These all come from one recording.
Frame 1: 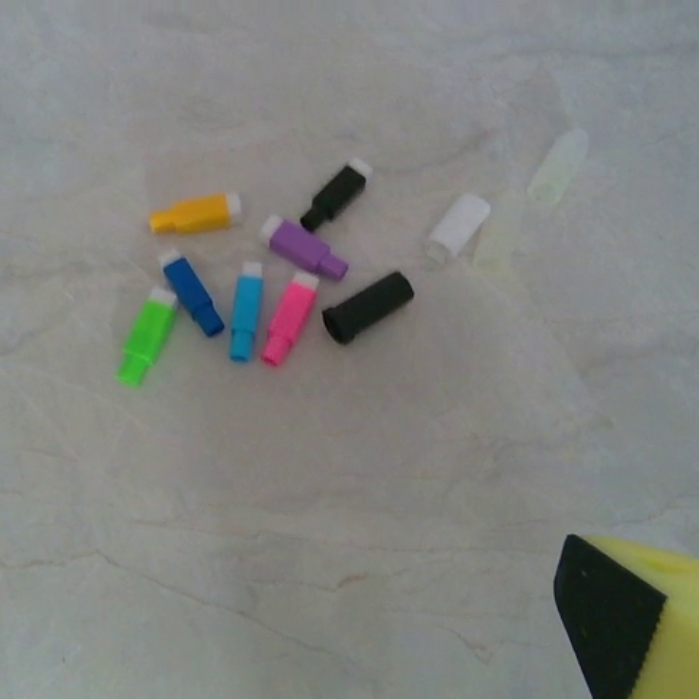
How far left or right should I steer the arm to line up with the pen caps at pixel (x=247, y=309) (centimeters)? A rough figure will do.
left by 1 cm

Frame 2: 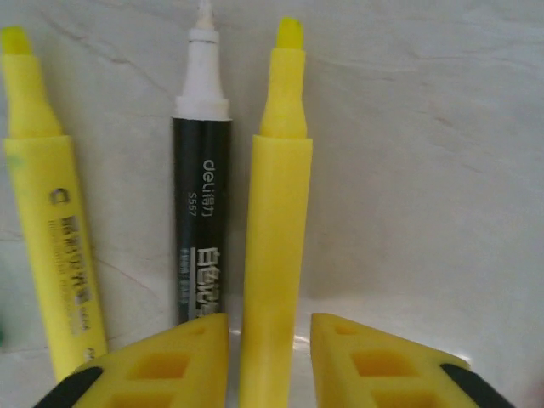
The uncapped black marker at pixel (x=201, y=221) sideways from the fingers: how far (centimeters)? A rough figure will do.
left by 2 cm

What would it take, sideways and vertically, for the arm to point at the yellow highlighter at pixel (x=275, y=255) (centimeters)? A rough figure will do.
right by 0 cm, up by 3 cm

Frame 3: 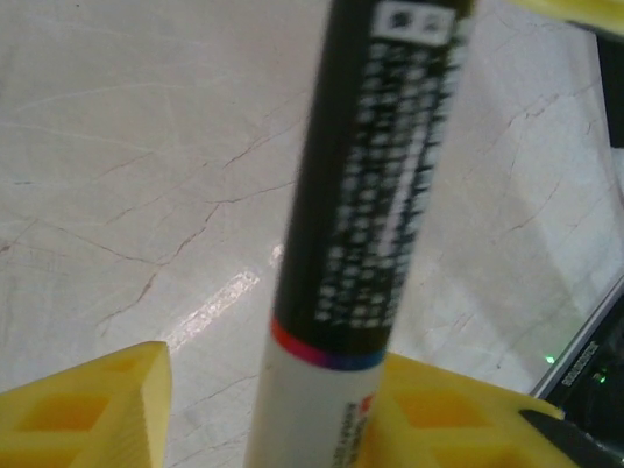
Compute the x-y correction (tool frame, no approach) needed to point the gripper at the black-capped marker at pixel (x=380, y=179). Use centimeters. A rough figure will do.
right by 1 cm, up by 5 cm

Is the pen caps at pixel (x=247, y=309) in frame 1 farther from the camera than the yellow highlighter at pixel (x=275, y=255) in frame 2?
yes

